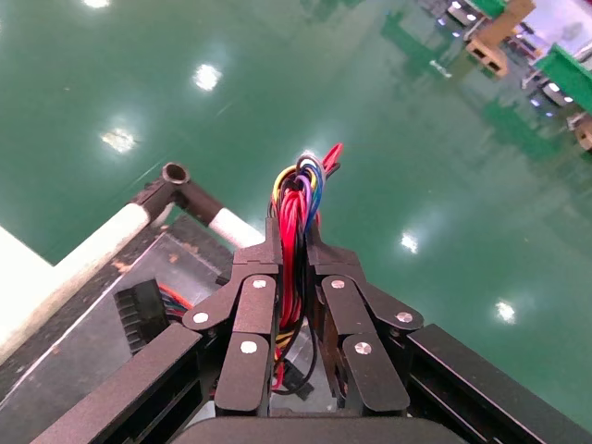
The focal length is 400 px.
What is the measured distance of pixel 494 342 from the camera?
7.019ft

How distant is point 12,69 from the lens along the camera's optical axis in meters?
1.487

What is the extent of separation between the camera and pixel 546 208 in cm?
344.8

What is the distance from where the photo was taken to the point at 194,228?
490mm

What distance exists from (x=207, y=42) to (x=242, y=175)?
94.7cm

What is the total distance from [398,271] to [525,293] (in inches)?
40.83

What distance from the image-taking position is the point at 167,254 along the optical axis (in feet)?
1.501

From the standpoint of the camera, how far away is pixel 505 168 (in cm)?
347.3

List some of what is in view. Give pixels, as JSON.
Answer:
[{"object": "wires", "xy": [296, 199]}]

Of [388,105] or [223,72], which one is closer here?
[223,72]

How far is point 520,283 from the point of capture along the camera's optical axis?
2.577 meters

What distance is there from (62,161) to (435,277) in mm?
1826

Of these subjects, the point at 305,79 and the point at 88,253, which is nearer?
the point at 88,253

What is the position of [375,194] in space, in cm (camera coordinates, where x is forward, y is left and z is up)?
(229.4, -43.5, 15.1)

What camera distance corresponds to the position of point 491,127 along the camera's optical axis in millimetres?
3859

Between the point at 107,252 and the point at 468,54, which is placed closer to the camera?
the point at 107,252

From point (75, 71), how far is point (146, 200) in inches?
62.60

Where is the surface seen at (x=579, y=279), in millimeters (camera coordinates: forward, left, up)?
(3031, -2027, -417)
